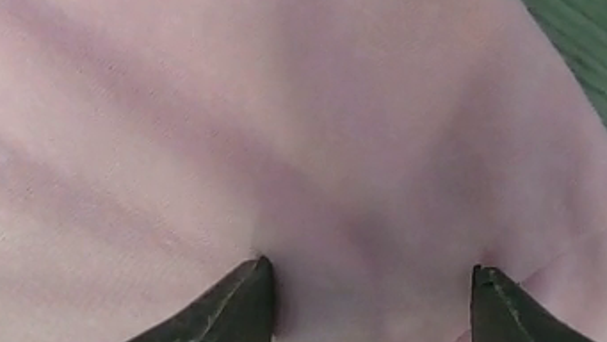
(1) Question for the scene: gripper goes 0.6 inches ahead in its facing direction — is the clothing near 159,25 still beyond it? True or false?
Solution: True
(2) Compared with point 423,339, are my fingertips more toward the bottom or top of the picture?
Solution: The fingertips are nearer the top of the picture than point 423,339.
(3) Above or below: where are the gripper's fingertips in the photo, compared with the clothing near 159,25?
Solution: The gripper's fingertips appear below the clothing near 159,25 in the photo.
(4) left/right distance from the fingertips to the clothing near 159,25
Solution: Something like 1.6 inches left.
